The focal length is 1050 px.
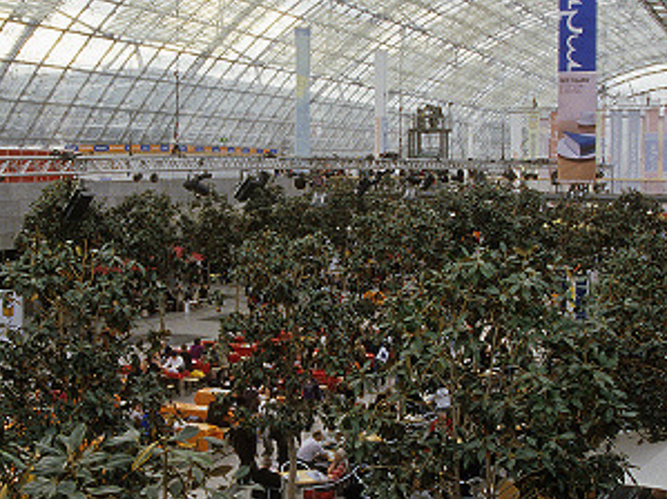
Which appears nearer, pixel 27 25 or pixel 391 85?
pixel 27 25

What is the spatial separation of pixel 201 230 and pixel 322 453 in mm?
13107

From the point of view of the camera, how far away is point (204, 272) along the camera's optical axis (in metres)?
23.4

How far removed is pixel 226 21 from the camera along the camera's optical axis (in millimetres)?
43257

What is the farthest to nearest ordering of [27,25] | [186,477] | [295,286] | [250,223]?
[27,25] > [250,223] > [295,286] > [186,477]

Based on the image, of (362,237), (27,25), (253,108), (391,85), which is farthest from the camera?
(391,85)

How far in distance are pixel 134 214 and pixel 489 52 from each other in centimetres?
5193

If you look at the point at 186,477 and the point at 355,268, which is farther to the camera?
the point at 355,268

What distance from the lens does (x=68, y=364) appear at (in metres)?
8.79

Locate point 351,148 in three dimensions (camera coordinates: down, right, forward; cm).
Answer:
(-641, 106, 6662)

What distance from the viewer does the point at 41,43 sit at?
35.0 m

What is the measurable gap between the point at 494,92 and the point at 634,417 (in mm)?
71584

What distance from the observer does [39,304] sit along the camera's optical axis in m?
9.35

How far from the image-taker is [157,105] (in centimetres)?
4400

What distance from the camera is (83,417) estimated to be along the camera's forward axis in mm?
8604

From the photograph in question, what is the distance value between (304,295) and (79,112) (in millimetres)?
28979

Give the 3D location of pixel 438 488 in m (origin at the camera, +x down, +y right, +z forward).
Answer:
(1.68, 0.72, 7.54)

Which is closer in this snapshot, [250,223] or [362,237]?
[362,237]

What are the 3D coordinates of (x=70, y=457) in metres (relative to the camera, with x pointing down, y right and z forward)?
(0.76, -0.95, 3.75)

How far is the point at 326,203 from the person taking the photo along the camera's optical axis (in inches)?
1156

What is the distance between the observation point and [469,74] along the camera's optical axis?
2803 inches

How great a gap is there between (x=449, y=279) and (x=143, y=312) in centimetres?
365

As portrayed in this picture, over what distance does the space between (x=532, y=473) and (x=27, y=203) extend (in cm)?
2574
